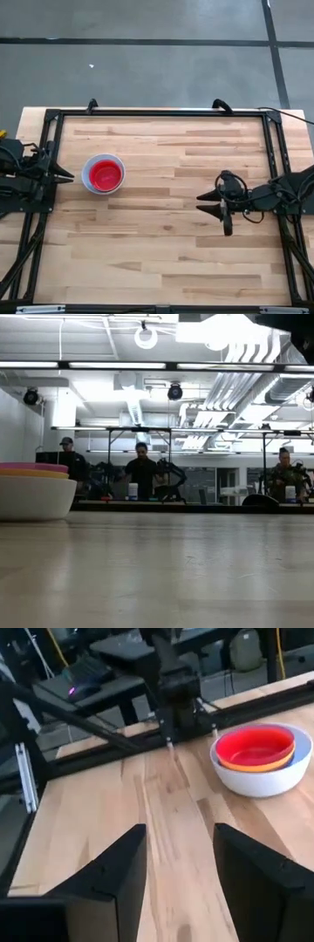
<question>Tell me whether the jaws would still fall short of the red-pink bowl at <254, 745> once pushed 80 centimetres along their axis. True or false?</question>
<answer>False</answer>
<question>Check whether the white outer bowl at <260, 776> sits less than 68 centimetres away from the jaw tips. True or false?</question>
<answer>True</answer>
<question>What is the lateral distance, with direction, from the gripper tips to the red-pink bowl at <254, 745>? [centimetres]</question>
<answer>From here, 15.7 centimetres right.</answer>
